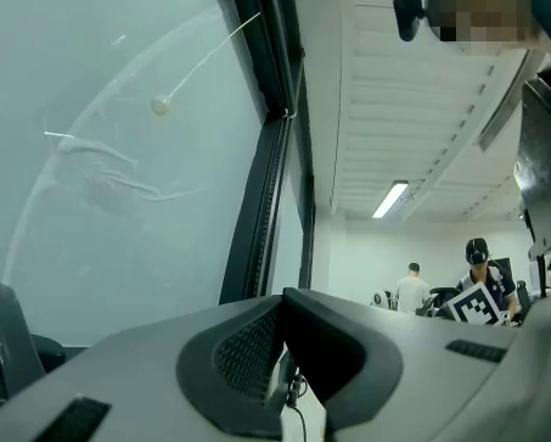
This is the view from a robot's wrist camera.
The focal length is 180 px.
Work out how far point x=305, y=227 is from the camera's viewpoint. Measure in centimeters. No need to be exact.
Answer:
222 centimeters
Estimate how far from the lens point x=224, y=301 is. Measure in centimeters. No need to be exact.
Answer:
41 centimeters
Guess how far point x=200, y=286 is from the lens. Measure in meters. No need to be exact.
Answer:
0.34 meters
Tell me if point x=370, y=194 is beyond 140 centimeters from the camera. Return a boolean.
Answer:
true
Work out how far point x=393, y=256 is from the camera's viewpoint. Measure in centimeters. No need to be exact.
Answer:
299 centimeters
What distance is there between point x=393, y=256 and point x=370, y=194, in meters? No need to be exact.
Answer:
1.23 meters
